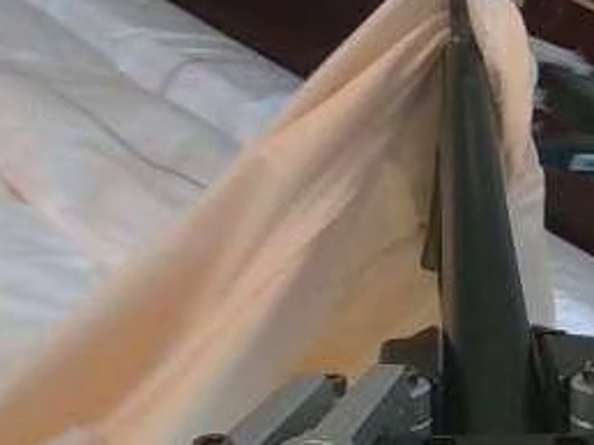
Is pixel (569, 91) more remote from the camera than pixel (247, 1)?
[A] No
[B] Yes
A
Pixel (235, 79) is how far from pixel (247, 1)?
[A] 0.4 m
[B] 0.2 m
A
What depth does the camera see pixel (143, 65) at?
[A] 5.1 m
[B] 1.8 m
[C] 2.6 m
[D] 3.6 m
B
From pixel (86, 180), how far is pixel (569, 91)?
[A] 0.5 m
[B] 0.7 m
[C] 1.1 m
B
